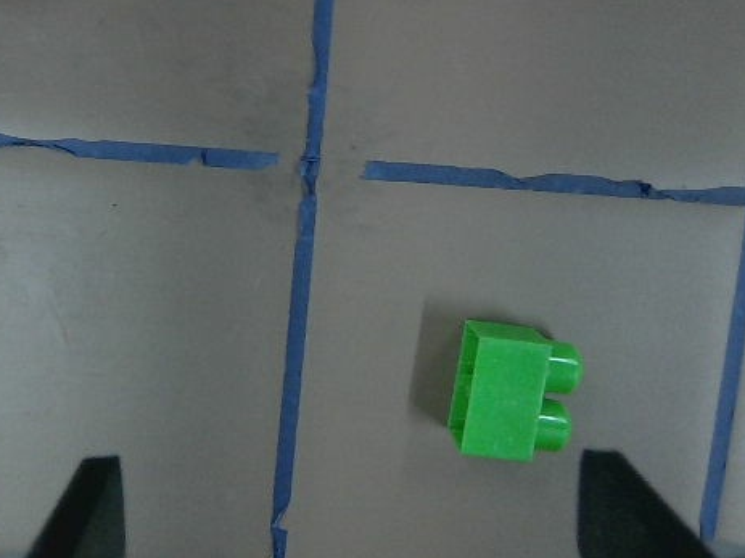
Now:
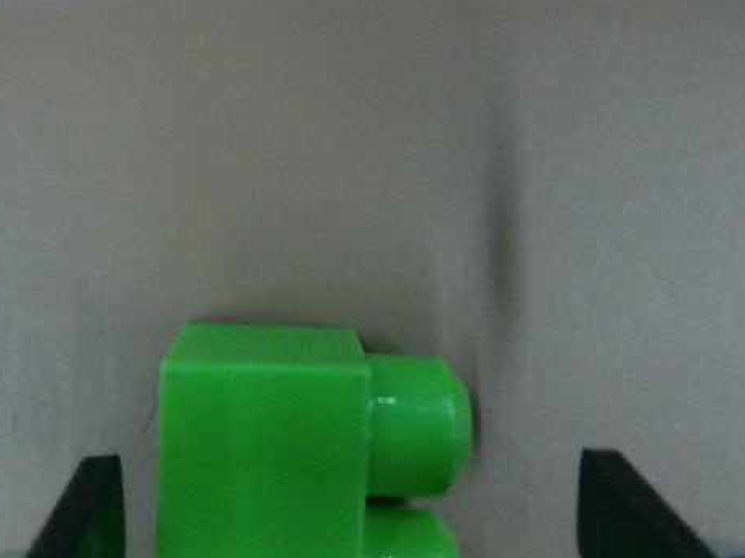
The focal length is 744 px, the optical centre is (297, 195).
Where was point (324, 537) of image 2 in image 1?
[530, 400]
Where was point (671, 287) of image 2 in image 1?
[662, 321]
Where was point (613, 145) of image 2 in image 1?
[646, 264]
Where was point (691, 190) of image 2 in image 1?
[674, 284]
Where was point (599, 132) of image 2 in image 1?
[640, 258]
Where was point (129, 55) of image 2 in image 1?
[458, 211]
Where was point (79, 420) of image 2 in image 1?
[419, 352]
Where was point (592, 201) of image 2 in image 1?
[635, 285]
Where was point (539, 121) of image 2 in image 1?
[617, 252]
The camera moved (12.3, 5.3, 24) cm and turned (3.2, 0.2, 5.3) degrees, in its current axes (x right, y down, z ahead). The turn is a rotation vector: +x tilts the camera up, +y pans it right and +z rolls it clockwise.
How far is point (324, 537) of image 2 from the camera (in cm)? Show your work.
In image 1: (530, 400)
Lens distortion: small
Corrected for the turn = (530, 400) rotated by (-3.2, -0.2, -5.3) degrees = (551, 422)
Disparity in x = 551 − 324 = 227 px
Pixels from centre = 551 − 297 = 254 px
Depth = (focal length × move right − pixels from centre × move ahead) / disparity = (744 × 12.3 − 254 × 24) / 227 = (9151.2 − 6096) / 227 = 3055.2 / 227 = 13.5 cm
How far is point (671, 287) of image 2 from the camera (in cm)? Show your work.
In image 1: (662, 321)
Lens distortion: small
Corrected for the turn = (662, 321) rotated by (-3.2, -0.2, -5.3) degrees = (674, 329)
Disparity in y = 329 − 287 = 42 px
Pixels from centre = 329 − 195 = 134 px
Depth = (focal length × move down − pixels from centre × move ahead) / disparity = (744 × 5.3 − 134 × 24) / 42 = (3943.2 − 3216) / 42 = 727.2 / 42 = 17.3 cm
